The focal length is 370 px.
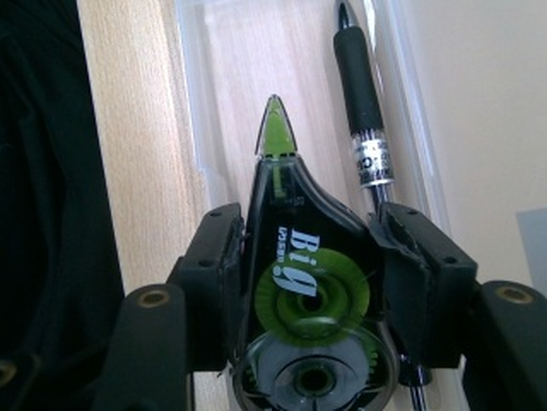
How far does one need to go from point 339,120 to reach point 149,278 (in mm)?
93

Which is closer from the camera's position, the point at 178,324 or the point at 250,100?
the point at 178,324

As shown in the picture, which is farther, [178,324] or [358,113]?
[358,113]

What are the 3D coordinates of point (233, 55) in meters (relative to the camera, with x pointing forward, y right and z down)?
(0.148, -0.016, -0.059)

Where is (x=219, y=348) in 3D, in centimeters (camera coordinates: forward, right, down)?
(7.3, -1.1, 2.8)

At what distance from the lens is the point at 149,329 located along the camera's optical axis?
2.36 inches

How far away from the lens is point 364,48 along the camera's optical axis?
0.134 m

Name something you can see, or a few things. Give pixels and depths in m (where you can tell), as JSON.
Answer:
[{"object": "clear plastic case", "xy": [214, 129]}, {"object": "black pen", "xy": [359, 95], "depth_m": 0.131}]

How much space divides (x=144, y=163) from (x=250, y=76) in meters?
0.054

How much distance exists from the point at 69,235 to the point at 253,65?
0.373ft

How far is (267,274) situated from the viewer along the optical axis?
88mm

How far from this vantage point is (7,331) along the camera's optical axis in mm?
154

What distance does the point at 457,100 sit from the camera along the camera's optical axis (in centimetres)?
13.6

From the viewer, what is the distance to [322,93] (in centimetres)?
14.2

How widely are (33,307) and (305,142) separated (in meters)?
0.136

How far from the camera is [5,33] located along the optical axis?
198 mm

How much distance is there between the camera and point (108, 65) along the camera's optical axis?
153mm

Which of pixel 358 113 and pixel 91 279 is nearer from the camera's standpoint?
pixel 358 113
